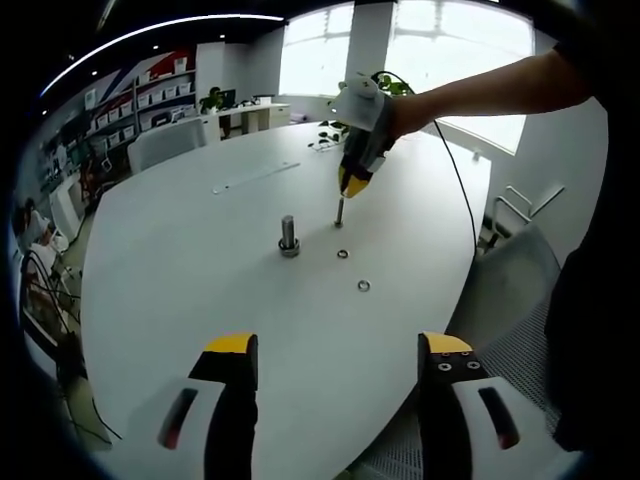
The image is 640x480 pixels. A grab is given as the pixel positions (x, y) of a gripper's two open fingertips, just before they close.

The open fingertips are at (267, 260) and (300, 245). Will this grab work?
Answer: No

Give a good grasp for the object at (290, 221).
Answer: [[277, 236], [298, 232]]

